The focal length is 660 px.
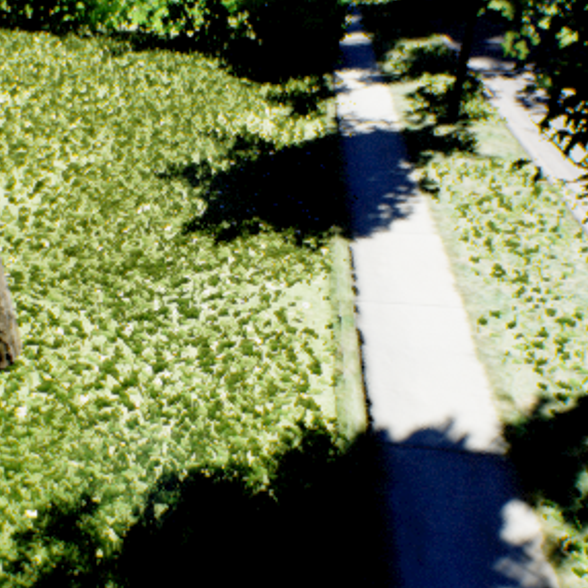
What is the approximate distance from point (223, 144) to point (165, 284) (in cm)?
470

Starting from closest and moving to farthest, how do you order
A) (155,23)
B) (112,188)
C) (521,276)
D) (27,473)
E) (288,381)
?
(27,473)
(288,381)
(521,276)
(112,188)
(155,23)

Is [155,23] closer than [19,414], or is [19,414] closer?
[19,414]

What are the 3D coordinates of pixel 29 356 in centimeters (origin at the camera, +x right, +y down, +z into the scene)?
(-255, 60, 598)

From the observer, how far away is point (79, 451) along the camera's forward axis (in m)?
5.13

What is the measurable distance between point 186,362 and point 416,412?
2.19 meters

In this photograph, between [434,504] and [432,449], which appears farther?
[432,449]

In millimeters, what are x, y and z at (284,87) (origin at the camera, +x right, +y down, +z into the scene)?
(-309, -4548, 14711)

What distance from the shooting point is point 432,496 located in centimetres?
543

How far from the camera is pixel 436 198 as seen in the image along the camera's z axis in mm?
10240

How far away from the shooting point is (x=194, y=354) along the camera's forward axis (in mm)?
6568

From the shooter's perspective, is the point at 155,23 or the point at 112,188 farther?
the point at 155,23

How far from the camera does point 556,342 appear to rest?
7310 millimetres

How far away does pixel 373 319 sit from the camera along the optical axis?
746 cm

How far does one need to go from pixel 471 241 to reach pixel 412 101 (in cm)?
620

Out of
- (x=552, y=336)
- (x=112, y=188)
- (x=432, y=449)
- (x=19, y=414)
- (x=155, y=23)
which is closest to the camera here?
(x=19, y=414)

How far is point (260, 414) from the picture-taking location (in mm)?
5975

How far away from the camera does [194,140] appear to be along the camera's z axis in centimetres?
1144

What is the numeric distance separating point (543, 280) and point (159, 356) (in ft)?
15.5

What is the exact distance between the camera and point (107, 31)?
1654 cm

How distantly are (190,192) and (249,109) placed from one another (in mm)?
4192

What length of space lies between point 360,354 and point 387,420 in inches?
37.6

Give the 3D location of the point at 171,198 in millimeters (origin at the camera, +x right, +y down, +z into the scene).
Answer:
(-1802, -1376, 9307)
